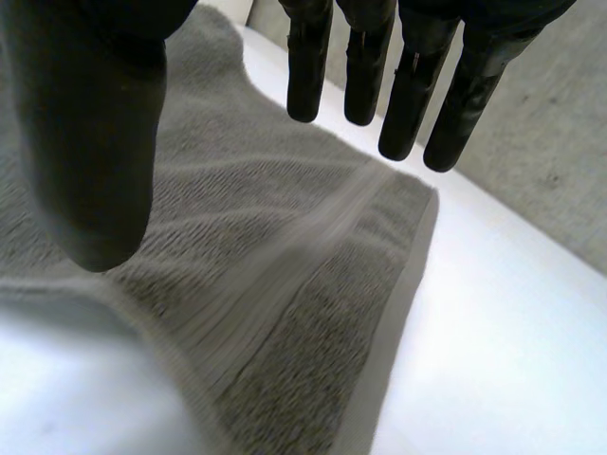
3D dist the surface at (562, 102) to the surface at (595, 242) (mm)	214
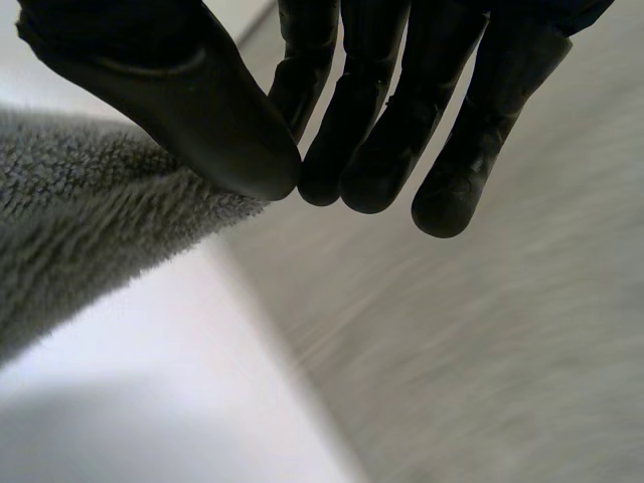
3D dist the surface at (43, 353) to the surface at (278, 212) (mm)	395
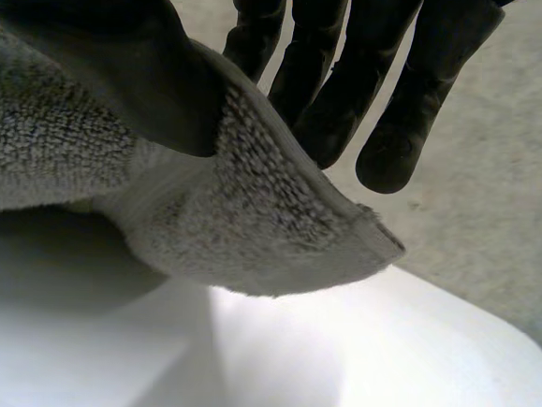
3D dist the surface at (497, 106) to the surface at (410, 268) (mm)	293
